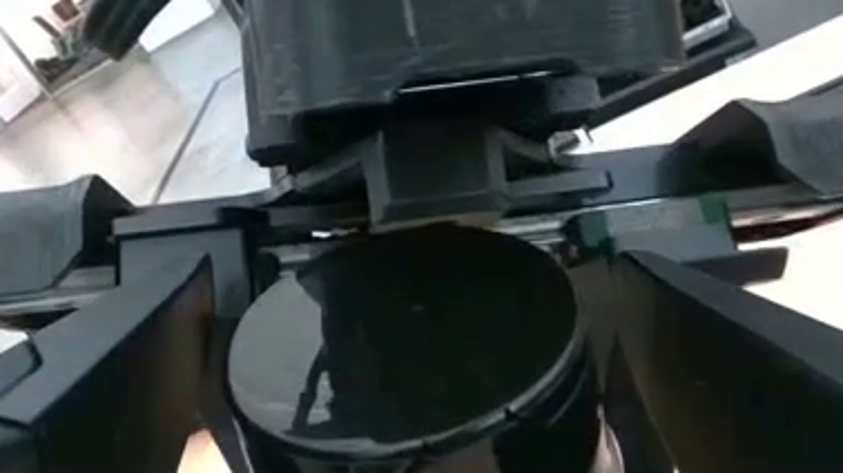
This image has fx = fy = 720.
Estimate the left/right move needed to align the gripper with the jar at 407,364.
0.3 cm to the left.
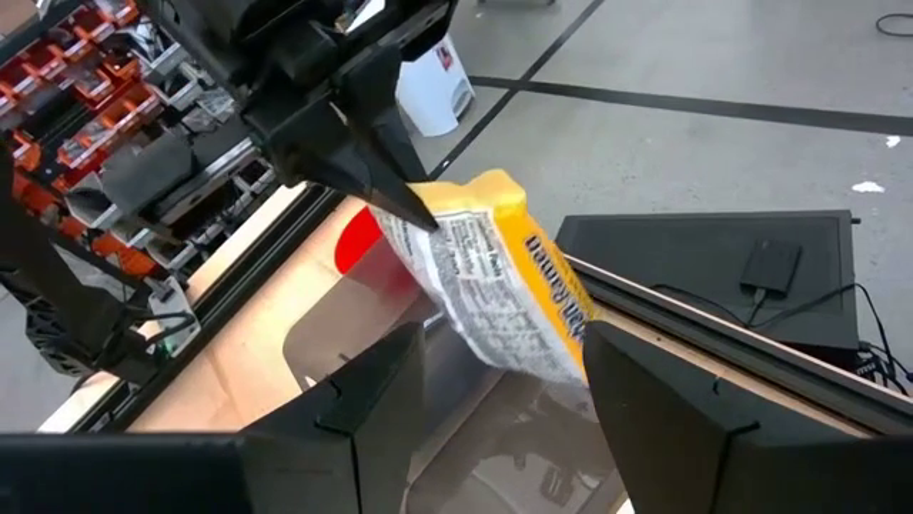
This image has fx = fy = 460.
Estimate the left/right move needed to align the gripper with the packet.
1.0 cm to the right.
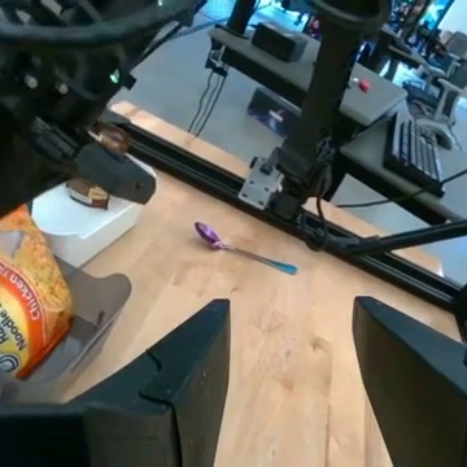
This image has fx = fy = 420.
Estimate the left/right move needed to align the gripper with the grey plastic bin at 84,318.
18.4 cm to the left.
